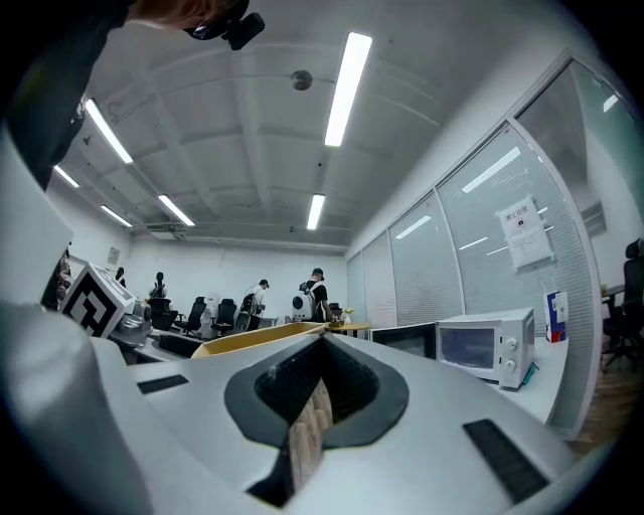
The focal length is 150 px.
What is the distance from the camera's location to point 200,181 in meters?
2.637

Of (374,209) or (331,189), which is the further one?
(331,189)

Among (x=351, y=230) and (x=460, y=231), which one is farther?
(x=351, y=230)

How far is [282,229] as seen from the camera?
169.06 inches

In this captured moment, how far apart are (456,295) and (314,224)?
2.732 meters

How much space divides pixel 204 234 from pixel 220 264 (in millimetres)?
1026

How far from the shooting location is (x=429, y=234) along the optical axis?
1541 mm

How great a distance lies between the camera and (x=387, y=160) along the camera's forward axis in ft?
7.719

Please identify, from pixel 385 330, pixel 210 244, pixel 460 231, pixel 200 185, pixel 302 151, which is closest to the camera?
pixel 385 330

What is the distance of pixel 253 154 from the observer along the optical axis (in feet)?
7.379

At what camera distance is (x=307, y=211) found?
408.8 centimetres

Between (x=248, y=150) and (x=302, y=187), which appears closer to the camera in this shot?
(x=248, y=150)

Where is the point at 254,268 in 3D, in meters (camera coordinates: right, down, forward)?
(-1.882, 0.252, 3.947)

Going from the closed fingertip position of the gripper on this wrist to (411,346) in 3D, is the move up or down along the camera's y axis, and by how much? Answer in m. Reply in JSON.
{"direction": "down", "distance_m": 0.353}

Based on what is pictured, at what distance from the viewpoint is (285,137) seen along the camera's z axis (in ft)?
6.893

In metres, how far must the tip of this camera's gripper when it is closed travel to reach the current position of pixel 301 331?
0.165

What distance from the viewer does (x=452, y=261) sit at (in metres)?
1.225

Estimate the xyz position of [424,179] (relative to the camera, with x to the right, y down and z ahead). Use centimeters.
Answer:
(126.3, -99.3, 157.7)

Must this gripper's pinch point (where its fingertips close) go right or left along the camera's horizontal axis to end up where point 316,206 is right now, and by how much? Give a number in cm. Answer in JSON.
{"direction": "left", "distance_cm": 11.0}

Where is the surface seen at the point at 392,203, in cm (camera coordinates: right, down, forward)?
(112.6, -89.1, 225.6)

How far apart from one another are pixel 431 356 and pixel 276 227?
4.383 m

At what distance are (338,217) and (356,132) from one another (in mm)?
2374

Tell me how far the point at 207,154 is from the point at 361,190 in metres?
3.271

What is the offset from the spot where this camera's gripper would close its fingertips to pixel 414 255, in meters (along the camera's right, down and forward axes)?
(1.168, -0.089, 1.673)

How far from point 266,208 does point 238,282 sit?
6.875 ft

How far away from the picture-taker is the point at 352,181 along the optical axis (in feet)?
9.701

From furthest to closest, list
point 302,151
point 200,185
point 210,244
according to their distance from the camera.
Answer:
1. point 210,244
2. point 200,185
3. point 302,151
